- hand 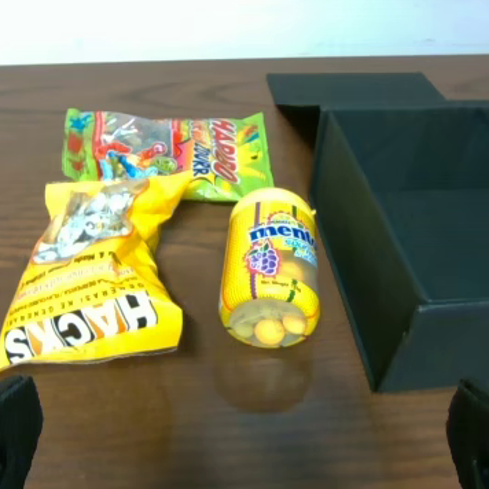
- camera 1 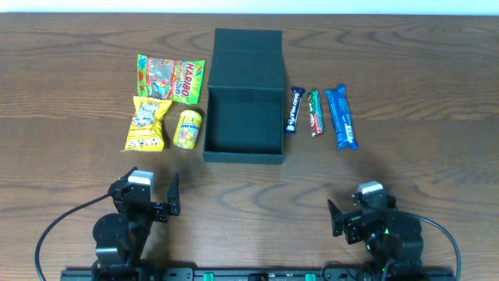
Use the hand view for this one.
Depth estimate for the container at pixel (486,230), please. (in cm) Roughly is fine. Looking through the camera, the container at pixel (486,230) is about 35 cm away.
